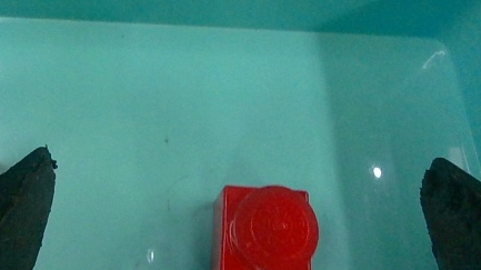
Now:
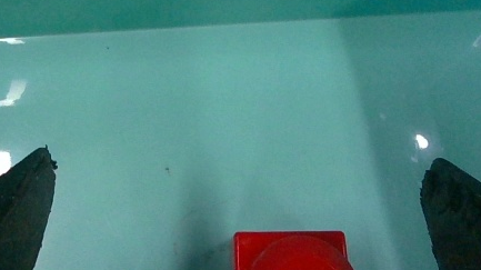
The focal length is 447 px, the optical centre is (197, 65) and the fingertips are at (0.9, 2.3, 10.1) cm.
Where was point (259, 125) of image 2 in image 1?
[245, 112]
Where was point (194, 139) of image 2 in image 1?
[190, 118]
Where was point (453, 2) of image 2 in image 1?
[410, 29]
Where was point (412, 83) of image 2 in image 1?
[372, 92]
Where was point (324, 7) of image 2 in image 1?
[306, 22]
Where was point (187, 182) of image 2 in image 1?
[181, 153]
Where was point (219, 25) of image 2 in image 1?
[217, 27]
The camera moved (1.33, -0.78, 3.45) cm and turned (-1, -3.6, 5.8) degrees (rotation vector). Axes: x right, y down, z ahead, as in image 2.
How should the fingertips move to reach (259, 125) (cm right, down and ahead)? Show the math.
Match in image 1: (245, 112)
Lens distortion: small
With the camera's turn undone = (245, 112) rotated by (1, 3.6, -5.8) degrees = (278, 98)
Parallax in y = 98 − 125 = -27 px
Pixels from centre = 98 − 65 = 33 px
Depth = (focal length × move down − pixels from centre × move ahead) / parallax = (447 × (-0.78) − 33 × 3.45) / (-27) = (-348.66 − 113.85) / (-27) = -462.51 / (-27) = 17.1 cm
Right of the camera = (x − centre x) × depth / focal length = (259 − 197) × 17.1 / 447 = 2.4 cm
Down from the camera = (y − centre y) × depth / focal length = (125 − 65) × 17.1 / 447 = 2.3 cm
From the fingertips = (right, down, depth) − fingertips = (2.4, 2.3, 17.1) − (0.9, 2.3, 10.1) = (1.5, 0.0, 7.0) cm
Would the fingertips close on that exact spot? no
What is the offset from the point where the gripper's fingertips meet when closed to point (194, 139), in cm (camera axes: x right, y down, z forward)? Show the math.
Match in image 1: (190, 118)
Lens distortion: small
With the camera's turn undone = (190, 118) rotated by (1, 3.6, -5.8) degrees = (223, 109)
Parallax in y = 109 − 139 = -30 px
Pixels from centre = 109 − 65 = 44 px
Depth = (focal length × move down − pixels from centre × move ahead) / parallax = (447 × (-0.78) − 44 × 3.45) / (-30) = (-348.66 − 151.8) / (-30) = -500.46 / (-30) = 16.7 cm
Right of the camera = (x − centre x) × depth / focal length = (194 − 197) × 16.7 / 447 = -0.1 cm
Down from the camera = (y − centre y) × depth / focal length = (139 − 65) × 16.7 / 447 = 2.8 cm
From the fingertips = (right, down, depth) − fingertips = (-0.1, 2.8, 16.7) − (0.9, 2.3, 10.1) = (-1.0, 0.5, 6.6) cm
Would the fingertips close on that exact spot? no
